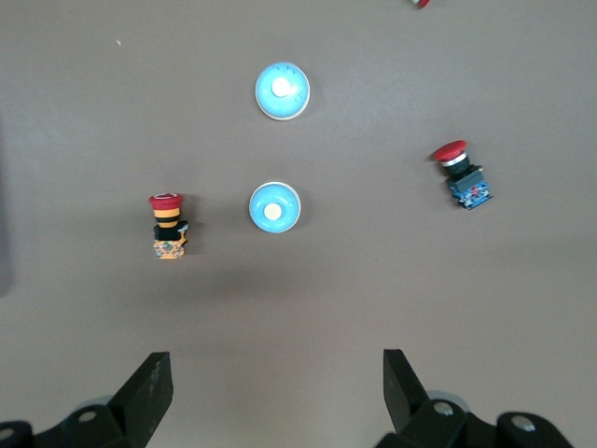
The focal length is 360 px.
- If I'm looking through this camera, how far away is the spot at pixel x=282, y=148 in cm? Answer in a sentence.
- From the lens, the spot at pixel x=282, y=148 is about 44.4 cm away.
- Camera-wise, the spot at pixel x=191, y=376 or the spot at pixel x=130, y=77, which is closer? Answer in a sentence.
- Looking at the spot at pixel x=191, y=376 and the spot at pixel x=130, y=77, the camera sits closer to the spot at pixel x=130, y=77.
- what depth is the spot at pixel x=277, y=350 at
Measure in cm. Answer in a sentence.
- In this image, the depth of the spot at pixel x=277, y=350 is roughly 49.8 cm.
